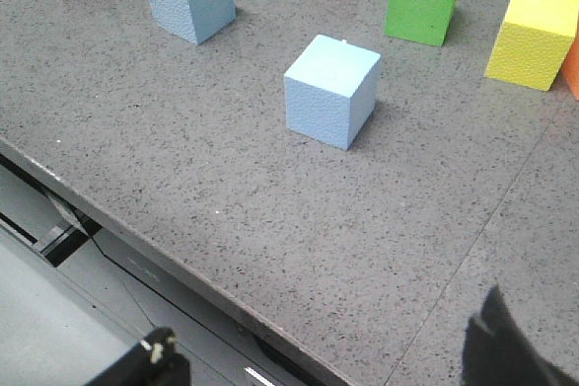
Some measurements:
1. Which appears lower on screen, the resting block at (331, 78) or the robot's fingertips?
The robot's fingertips
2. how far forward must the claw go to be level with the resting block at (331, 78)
30.0 cm
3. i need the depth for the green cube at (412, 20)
48.5 cm
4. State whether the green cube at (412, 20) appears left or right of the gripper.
Right
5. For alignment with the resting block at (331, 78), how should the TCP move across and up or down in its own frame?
1.0 cm right and 4.5 cm up
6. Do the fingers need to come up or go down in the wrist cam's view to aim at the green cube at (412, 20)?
Up
